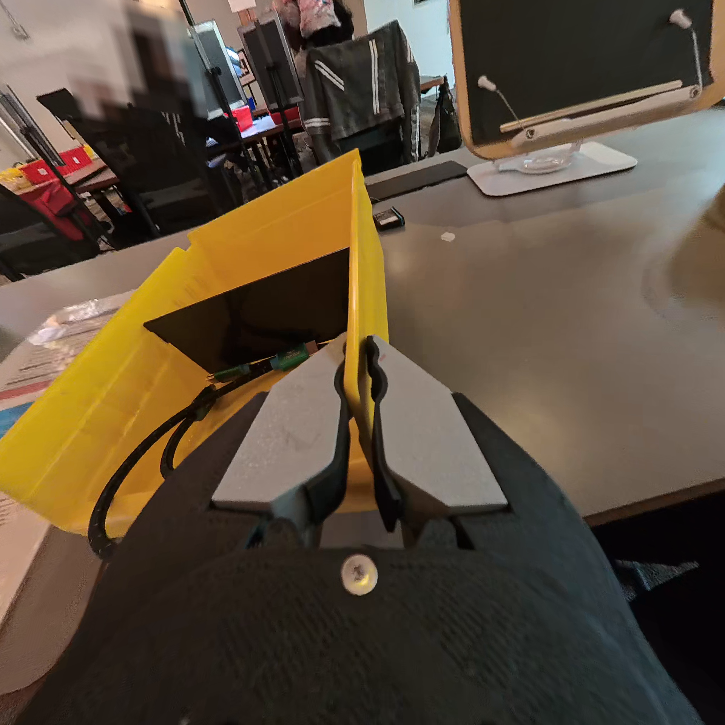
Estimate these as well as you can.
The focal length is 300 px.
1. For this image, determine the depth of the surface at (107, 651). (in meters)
0.042 m
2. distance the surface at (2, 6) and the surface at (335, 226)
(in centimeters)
780.1 cm
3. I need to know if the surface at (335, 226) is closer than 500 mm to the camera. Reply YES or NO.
YES
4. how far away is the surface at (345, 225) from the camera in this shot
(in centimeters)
32.9 cm
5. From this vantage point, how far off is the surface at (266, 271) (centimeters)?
36.9 cm
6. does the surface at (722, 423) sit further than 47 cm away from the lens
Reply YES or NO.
NO
